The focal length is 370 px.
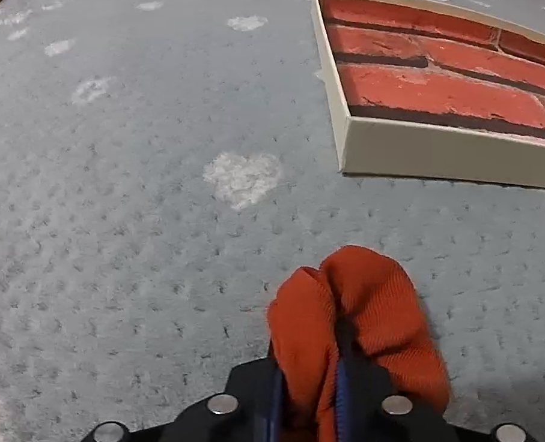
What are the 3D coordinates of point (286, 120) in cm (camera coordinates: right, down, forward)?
(0.8, -6.0, 21.5)

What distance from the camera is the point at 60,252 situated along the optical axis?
0.504ft

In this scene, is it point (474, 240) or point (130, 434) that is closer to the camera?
point (130, 434)

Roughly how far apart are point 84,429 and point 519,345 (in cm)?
17.6

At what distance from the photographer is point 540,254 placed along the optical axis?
0.505ft

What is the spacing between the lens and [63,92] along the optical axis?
247 millimetres

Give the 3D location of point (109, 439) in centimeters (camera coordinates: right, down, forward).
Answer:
(-3.6, 4.6, 6.4)

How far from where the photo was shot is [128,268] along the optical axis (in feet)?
0.491

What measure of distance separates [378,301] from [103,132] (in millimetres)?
187

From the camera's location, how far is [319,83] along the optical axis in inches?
9.65

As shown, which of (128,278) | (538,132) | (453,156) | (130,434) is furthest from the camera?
(538,132)

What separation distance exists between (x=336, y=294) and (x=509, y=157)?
0.130m

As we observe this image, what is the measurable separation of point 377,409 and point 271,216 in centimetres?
10.9

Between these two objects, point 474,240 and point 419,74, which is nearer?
point 474,240

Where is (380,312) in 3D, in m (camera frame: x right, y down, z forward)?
(0.035, 0.029, 0.114)

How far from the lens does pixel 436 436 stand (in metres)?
0.060

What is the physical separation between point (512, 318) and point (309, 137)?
0.464ft

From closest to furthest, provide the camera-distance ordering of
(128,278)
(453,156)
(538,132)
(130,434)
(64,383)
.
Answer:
(130,434), (64,383), (128,278), (453,156), (538,132)

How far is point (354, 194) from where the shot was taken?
17.8 cm

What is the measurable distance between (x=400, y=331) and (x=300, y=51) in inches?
9.49

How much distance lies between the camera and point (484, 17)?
1.008 ft

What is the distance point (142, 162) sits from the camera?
19.1cm

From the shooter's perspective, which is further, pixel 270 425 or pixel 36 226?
pixel 36 226
